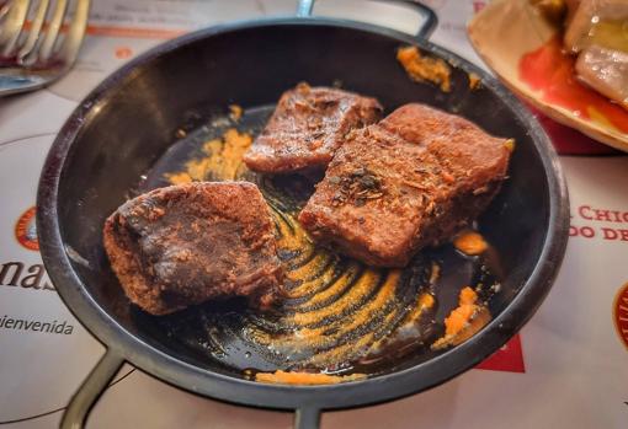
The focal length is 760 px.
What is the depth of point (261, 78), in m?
0.213
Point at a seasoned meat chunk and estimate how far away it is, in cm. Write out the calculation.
Position in the image: (405, 186)
Edge pixels: (309, 230), (504, 139)
Apparent size = √((504 − 309)² + (230 − 139)²) = 215 px
Real size ≈ 5.0 cm
Distance = focal length × real size ÷ apparent size = 760 × 5.0 ÷ 215 = 17.7 cm
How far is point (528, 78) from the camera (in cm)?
21.2
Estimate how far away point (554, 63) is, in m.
0.218
